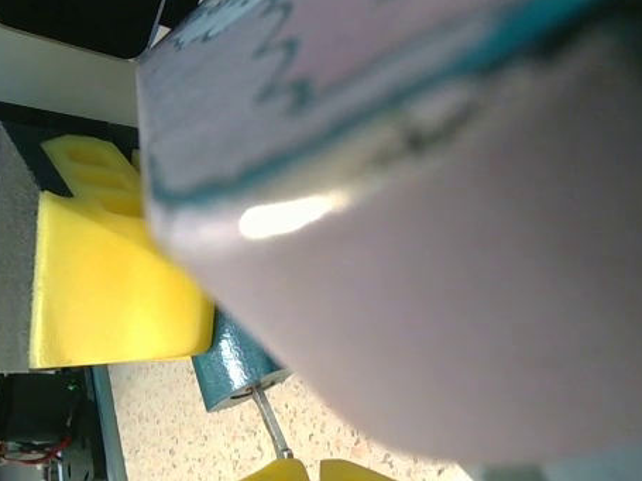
> Which has the larger depth value, the point at (43, 105) or the padlock located at (227, 364)?
Options: the point at (43, 105) | the padlock located at (227, 364)
the point at (43, 105)
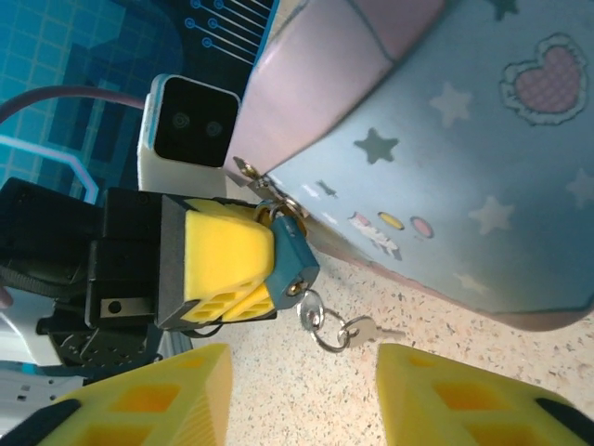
> Which has the larger depth value, the point at (19, 186) or the small silver key located at (308, 311)?
Options: the point at (19, 186) | the small silver key located at (308, 311)
the point at (19, 186)
